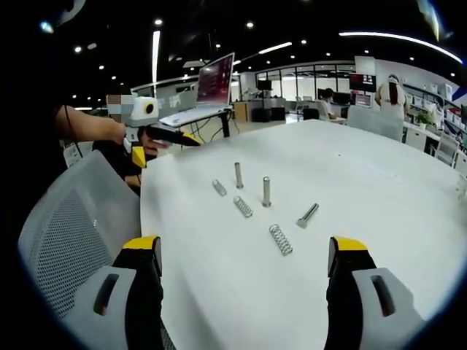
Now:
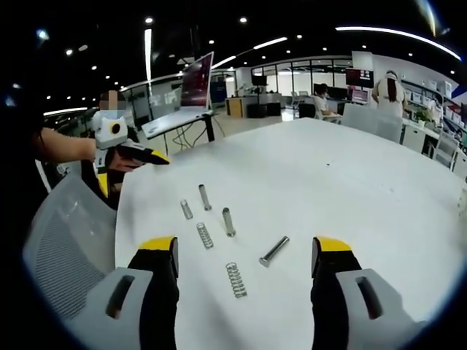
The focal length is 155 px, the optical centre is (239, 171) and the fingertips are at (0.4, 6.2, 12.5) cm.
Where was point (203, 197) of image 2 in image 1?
[237, 176]
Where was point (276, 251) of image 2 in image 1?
[310, 215]
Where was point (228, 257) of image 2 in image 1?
[268, 223]
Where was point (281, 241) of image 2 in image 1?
[313, 206]
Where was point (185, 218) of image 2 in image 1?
[219, 195]
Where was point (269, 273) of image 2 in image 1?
[307, 234]
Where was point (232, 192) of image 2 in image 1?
[260, 174]
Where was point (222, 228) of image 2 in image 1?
[258, 200]
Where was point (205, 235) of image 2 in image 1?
[243, 206]
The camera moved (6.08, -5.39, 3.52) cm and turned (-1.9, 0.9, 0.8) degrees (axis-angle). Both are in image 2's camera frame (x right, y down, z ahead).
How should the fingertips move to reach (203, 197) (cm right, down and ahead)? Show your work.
Match in image 1: (237, 176)
Lens distortion: small
Corrected for the turn = (237, 176) rotated by (1.9, -0.9, -0.8) degrees = (235, 171)
Disparity in x = 235 − 203 = 32 px
Pixels from centre = 235 − 239 = -4 px
Depth = (focal length × move right − pixels from centre × move ahead) ÷ disparity = (155 × 6.08 − (-4) × 3.52) ÷ 32 = (942.4 − (-14.08)) ÷ 32 = 956.48 ÷ 32 = 29.9 cm
Right of the camera ≈ -7.3 cm
Down from the camera ≈ 5.2 cm
Offset = (right, down, depth) − fingertips = (-7.3, 5.2, 29.9) − (0.4, 6.2, 12.5) = (-7.7, -1.0, 17.4) cm
Between the fingers? no
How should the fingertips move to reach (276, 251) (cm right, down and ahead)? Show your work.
Match in image 1: (310, 215)
Lens distortion: too large to triangulate
Estimated depth ≈ 20.2 cm
Right of the camera ≈ 5.5 cm
Down from the camera ≈ 11.7 cm
Offset = (right, down, depth) − fingertips = (5.5, 11.7, 20.2) − (0.4, 6.2, 12.5) = (5.1, 5.5, 7.7) cm
Between the fingers? no
